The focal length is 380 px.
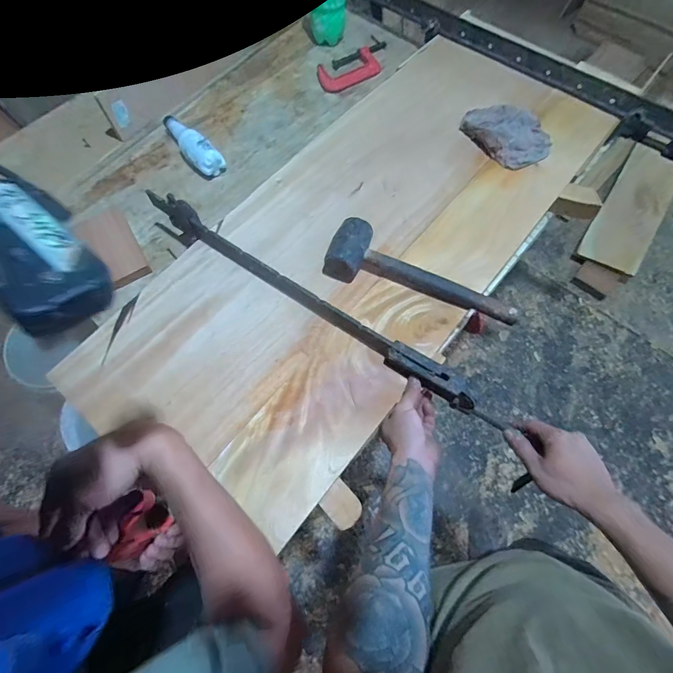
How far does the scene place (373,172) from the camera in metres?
0.759

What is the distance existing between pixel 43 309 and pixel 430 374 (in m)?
0.475

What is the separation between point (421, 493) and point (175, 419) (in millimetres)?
365

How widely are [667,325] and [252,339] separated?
1.714 m

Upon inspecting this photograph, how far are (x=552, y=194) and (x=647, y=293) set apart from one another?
3.931ft

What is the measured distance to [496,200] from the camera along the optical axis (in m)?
0.726

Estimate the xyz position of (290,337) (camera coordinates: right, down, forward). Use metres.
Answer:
(-0.075, 0.001, 0.628)

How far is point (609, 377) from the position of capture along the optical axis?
1.442m

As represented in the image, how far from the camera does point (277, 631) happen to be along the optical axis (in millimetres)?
367

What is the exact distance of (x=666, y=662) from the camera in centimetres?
28.2

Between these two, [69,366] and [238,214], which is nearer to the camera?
[69,366]

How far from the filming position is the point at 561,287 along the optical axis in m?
1.582

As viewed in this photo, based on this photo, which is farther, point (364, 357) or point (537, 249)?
point (537, 249)

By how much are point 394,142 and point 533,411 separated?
108.2 centimetres

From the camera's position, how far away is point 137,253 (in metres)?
0.726

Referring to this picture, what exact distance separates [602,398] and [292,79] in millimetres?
1470

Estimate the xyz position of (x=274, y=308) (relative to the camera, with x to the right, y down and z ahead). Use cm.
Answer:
(-10.6, -4.7, 65.1)

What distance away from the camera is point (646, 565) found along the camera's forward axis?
40.4 cm

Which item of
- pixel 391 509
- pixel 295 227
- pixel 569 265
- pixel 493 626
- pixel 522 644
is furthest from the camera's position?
pixel 569 265

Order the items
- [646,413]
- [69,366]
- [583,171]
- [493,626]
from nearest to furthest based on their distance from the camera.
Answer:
[493,626] < [69,366] < [583,171] < [646,413]

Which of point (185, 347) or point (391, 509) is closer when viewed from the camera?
point (391, 509)

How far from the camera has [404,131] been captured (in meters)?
0.807

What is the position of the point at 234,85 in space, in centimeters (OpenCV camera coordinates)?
(-25.4, -62.3, 95.0)
